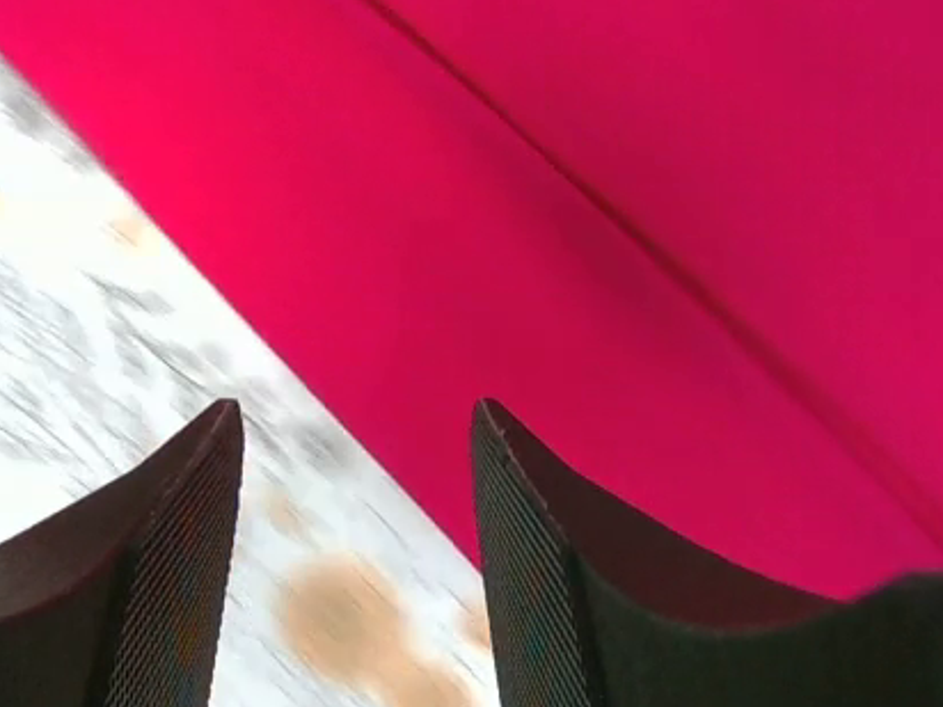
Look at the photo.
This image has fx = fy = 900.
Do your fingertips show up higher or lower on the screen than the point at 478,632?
higher

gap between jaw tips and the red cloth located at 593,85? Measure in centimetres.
15.1

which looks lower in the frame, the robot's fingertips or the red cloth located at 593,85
the robot's fingertips

